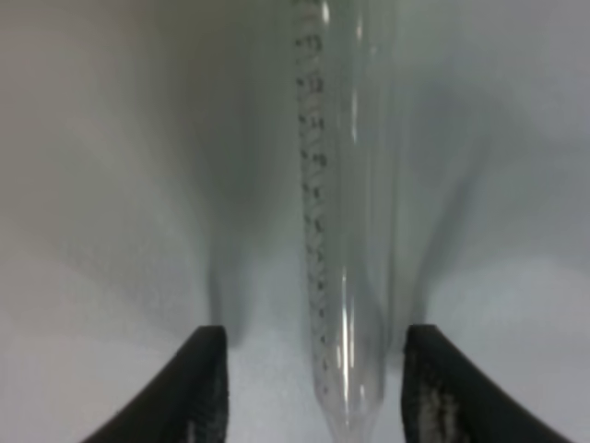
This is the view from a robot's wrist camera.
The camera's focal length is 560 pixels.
The z-distance from the camera to the test tube at (343,230) is 0.12 meters.
Relative to the camera, the spot at (476,394) sits at a depth of 0.09 meters.
The actual distance between the test tube at (343,230) and the spot at (466,375) is close to 0.04 meters.
Depth comparison of the spot at (341,393) and the spot at (286,124): the farther is the spot at (341,393).
The scene depth at the spot at (533,279) is 0.12 meters.
The range from the camera to the spot at (466,375) is 0.09 meters.
The picture puts the spot at (474,248) at a depth of 0.12 meters.
